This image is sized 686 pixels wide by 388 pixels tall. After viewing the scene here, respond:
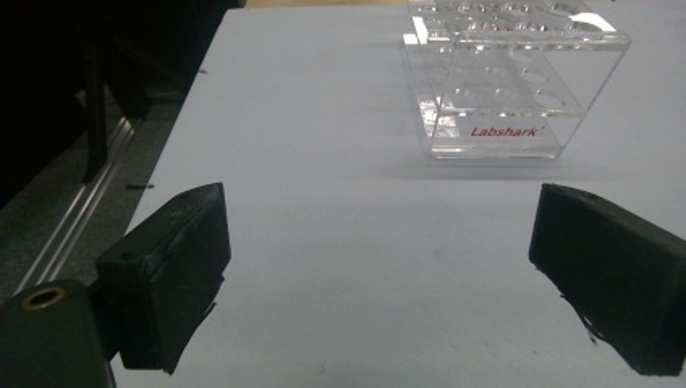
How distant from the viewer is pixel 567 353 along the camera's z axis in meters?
0.14

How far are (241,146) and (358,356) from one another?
144 mm

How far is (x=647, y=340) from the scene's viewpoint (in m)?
0.07

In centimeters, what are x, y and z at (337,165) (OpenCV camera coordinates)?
(-0.3, -1.7, 20.9)

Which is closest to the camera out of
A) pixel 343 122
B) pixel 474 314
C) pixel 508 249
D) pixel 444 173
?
pixel 474 314

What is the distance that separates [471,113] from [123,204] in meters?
1.12

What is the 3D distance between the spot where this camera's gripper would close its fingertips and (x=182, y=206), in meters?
0.06

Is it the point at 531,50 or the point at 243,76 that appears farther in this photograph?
the point at 243,76

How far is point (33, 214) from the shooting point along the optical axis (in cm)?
100.8

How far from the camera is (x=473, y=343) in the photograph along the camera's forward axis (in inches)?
5.57

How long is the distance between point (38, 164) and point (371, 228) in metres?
1.19

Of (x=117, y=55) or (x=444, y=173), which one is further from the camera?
(x=117, y=55)

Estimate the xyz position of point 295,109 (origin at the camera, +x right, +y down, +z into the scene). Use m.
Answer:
(-0.033, -0.060, 0.247)

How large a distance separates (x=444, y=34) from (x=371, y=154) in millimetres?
76

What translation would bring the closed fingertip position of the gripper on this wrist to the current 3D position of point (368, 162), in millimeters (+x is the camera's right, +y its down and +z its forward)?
(5, -21, 99)

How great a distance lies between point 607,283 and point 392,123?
17.5cm

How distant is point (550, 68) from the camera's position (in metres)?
0.17

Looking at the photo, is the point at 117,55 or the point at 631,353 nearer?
the point at 631,353

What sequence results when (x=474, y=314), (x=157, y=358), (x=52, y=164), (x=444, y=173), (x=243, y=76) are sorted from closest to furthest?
(x=157, y=358) < (x=474, y=314) < (x=444, y=173) < (x=243, y=76) < (x=52, y=164)

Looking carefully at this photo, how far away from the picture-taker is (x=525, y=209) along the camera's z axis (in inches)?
7.34

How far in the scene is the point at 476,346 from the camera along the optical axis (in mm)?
141

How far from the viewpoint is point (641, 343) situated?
0.07m

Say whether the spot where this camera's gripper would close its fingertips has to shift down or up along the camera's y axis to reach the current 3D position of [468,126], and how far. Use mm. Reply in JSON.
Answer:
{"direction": "up", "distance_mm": 40}

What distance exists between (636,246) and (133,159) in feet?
4.43

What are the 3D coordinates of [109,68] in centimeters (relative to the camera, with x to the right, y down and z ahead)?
(-76.8, -41.4, 114.7)

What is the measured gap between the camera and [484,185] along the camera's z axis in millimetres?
198

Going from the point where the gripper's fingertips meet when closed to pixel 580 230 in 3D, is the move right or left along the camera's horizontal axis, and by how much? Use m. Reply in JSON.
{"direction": "right", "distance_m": 0.047}
